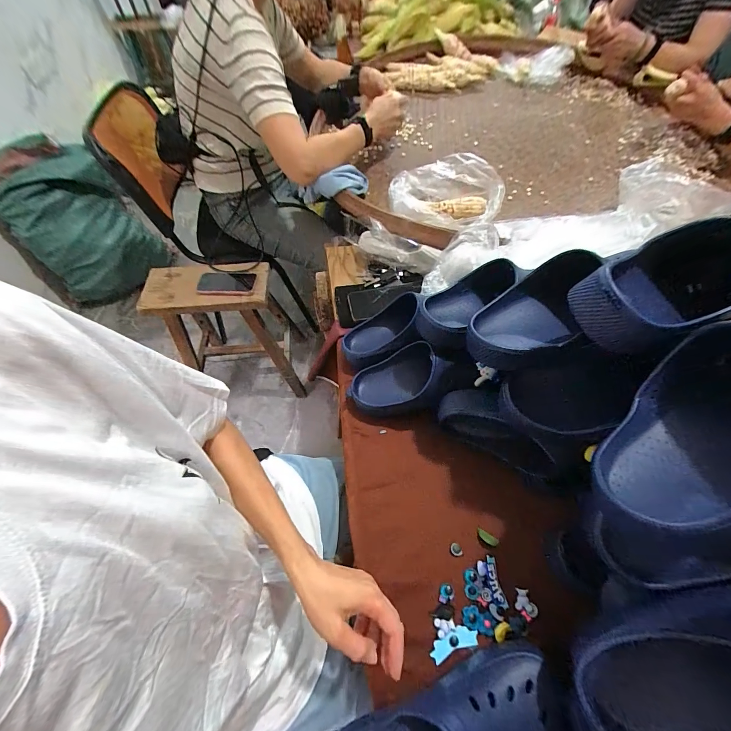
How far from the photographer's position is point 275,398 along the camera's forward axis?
4.370 feet

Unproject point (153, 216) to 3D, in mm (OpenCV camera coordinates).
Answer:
(-683, -479, 1038)

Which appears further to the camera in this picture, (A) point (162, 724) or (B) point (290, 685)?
(B) point (290, 685)

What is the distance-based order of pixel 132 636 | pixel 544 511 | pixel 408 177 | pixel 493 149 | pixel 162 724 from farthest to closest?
pixel 493 149
pixel 408 177
pixel 544 511
pixel 162 724
pixel 132 636

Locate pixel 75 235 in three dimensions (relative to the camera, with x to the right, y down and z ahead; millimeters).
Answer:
(-1408, -632, 1563)

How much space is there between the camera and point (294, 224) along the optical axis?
1.061 meters

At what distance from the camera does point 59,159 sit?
4.749 feet

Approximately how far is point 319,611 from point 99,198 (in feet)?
6.536

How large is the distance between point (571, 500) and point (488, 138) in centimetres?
103.7

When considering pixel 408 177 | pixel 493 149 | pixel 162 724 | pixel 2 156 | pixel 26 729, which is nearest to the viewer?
pixel 26 729

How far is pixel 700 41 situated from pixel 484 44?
2.497ft

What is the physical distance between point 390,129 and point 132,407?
3.351 ft

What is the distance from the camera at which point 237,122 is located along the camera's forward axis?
0.882m

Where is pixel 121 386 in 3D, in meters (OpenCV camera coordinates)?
(-0.181, 0.015, 0.238)

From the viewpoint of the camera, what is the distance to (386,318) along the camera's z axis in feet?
2.003

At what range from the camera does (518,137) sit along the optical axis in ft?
3.272

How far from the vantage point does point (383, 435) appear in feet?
1.810

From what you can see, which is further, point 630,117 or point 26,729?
point 630,117

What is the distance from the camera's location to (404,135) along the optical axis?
3.531ft

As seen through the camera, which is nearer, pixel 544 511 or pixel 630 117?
pixel 544 511

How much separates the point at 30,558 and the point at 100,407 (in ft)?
0.343

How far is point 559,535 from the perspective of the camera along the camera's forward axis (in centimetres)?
43.1

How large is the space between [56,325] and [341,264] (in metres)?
0.649
